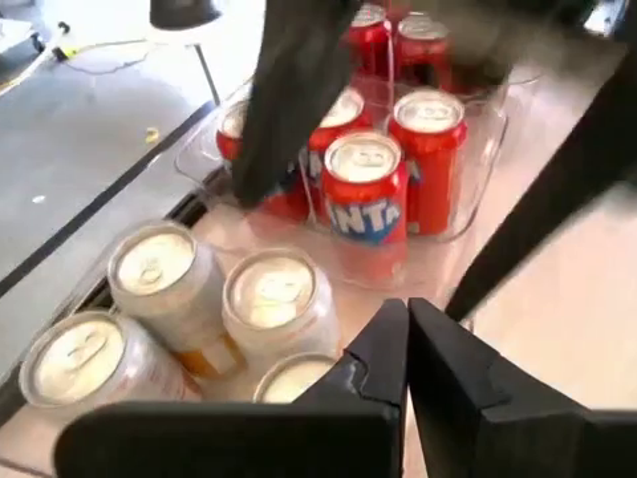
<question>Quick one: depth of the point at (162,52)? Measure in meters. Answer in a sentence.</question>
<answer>Along the camera's viewing axis, the point at (162,52) is 2.70 m out.</answer>
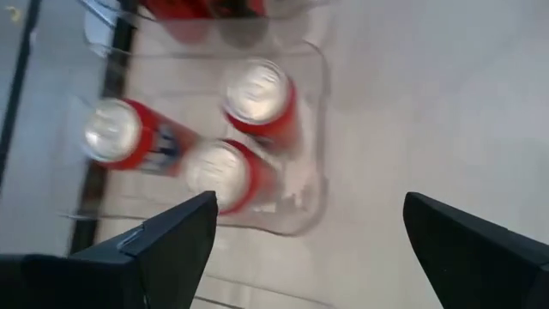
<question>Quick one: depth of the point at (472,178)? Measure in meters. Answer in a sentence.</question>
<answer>Along the camera's viewing axis, the point at (472,178) is 0.31 m out.</answer>
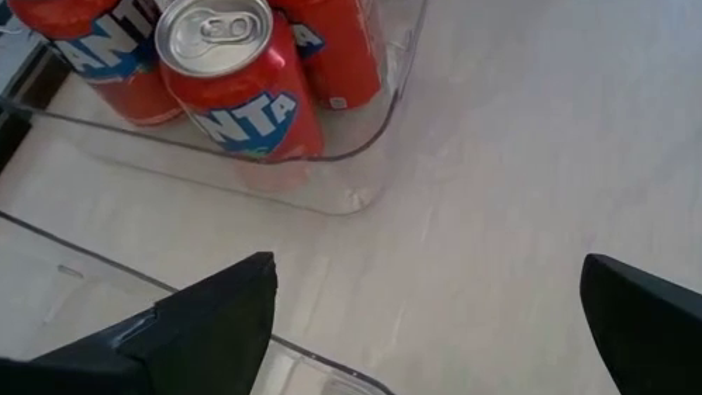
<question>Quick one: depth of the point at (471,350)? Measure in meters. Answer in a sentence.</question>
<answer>Along the camera's viewing axis, the point at (471,350) is 0.26 m out.</answer>
